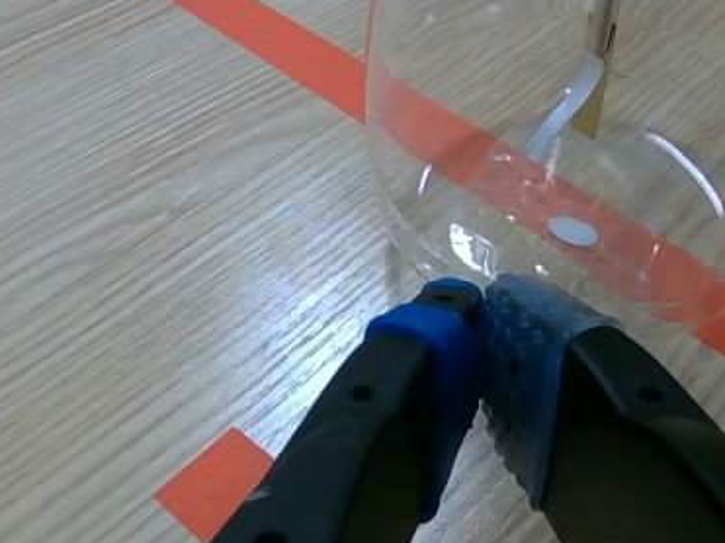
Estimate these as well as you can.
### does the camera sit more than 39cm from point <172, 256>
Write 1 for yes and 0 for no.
0

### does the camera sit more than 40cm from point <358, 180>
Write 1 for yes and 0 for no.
0

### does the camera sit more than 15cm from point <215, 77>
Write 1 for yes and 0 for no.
1

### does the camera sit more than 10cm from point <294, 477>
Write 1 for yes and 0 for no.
0

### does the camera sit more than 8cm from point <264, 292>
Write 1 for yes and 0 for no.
1

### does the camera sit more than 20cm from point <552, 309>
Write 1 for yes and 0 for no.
0

